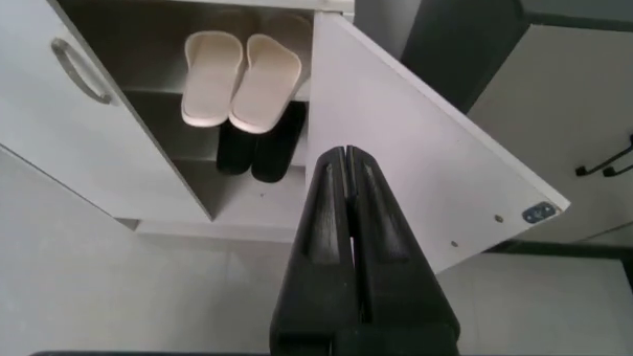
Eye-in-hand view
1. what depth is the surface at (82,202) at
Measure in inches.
Roughly 40.7 inches
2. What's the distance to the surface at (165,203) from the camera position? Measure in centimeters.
Roughly 84.2 centimeters
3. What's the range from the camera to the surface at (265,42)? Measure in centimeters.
Roughly 49.8 centimeters
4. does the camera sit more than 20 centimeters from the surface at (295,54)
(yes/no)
Yes
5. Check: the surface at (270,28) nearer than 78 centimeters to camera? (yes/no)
Yes
